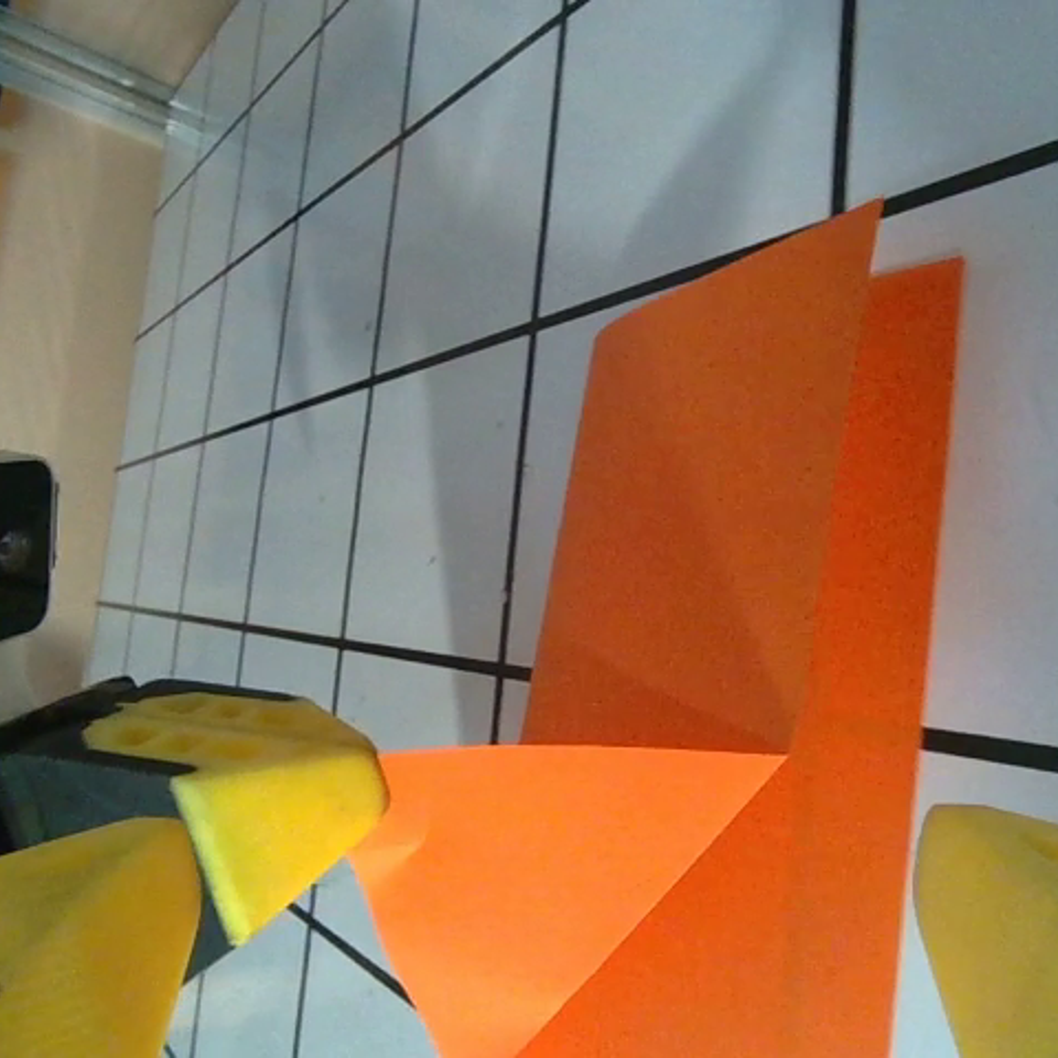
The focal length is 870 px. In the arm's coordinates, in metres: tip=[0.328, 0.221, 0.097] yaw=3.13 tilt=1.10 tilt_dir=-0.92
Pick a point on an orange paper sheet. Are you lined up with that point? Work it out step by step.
Orange paper sheet: pixel (704, 904)
Where the gripper would land if lowered vertically: (947, 838)
Error right in the picture ≈ -0.055 m
Error up in the picture ≈ -0.014 m
Picture right, in the arm's axes = (cos(yaw), sin(yaw)) = (cos(3.13), sin(3.13)) = (-1.000, 0.012)
Picture up, in the arm's axes = (-sin(yaw), cos(yaw)) = (-0.012, -1.000)
Move = error right × picture right + error up × picture up = -0.055 × (-1.000, 0.012) + (-0.014) × (-0.012, -1.000) = (0.055, 0.013) m
New position = tip + move = (0.328, 0.221) + (0.055, 0.013) = (0.383, 0.234) m
Distance to move = √(0.055² + 0.013²) = 0.057 m
Lined up (within 0.02 m)? 0.057 ≥ 0.02, so no
